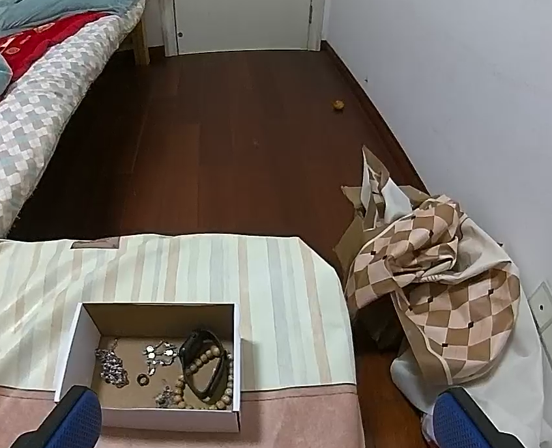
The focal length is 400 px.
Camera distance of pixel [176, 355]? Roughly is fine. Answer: ~43 cm
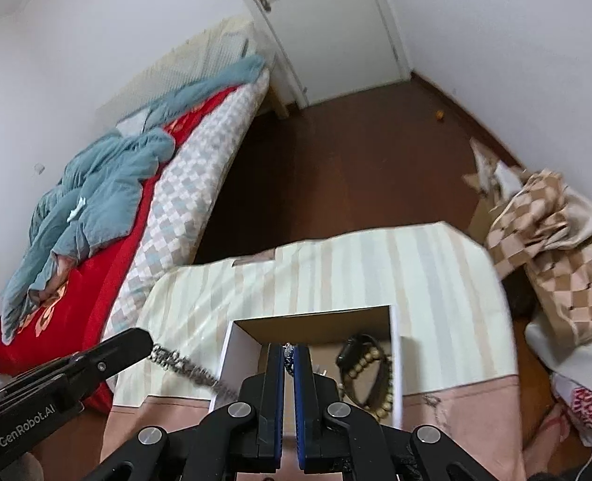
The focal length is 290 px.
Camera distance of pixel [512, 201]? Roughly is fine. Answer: ~56 cm
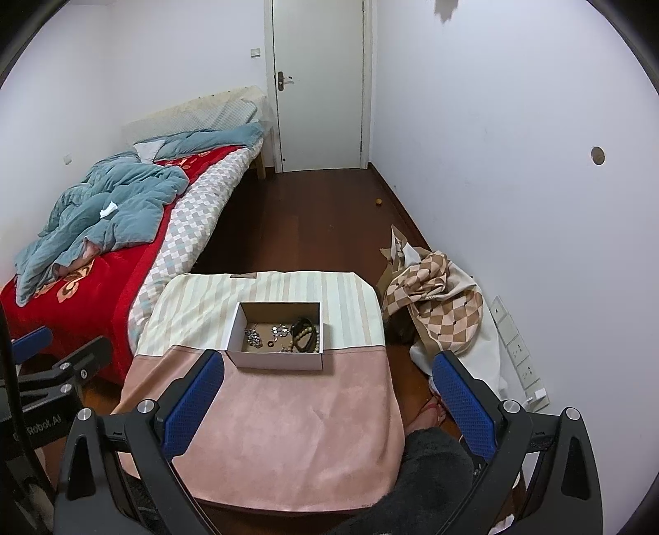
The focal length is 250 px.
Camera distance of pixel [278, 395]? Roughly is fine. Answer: ~44 cm
